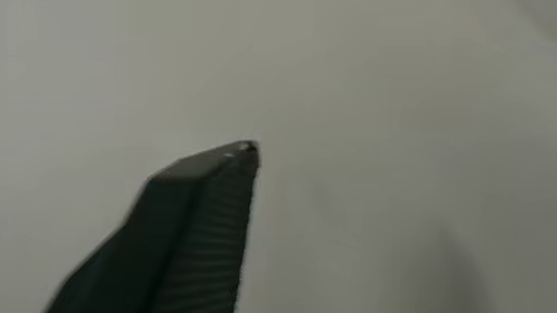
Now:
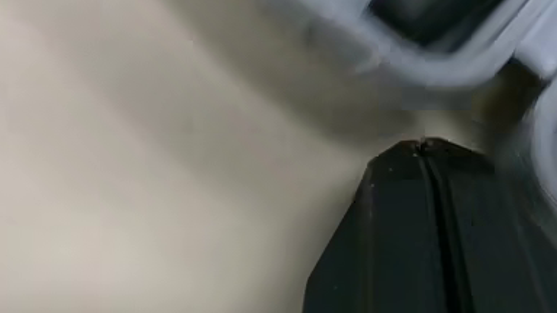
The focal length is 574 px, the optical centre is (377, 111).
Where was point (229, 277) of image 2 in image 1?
out of view
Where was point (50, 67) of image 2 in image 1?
out of view
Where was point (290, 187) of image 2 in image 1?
out of view
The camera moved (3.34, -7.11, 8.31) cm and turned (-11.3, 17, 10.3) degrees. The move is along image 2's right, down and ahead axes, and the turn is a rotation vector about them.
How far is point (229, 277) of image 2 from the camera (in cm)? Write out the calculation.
Same point in image 1: out of view, so can't triangulate
Depth by eye ≈ 8.4 cm
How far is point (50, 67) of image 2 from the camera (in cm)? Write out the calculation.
Same point in image 1: out of view, so can't triangulate
Depth by eye ≈ 8.6 cm
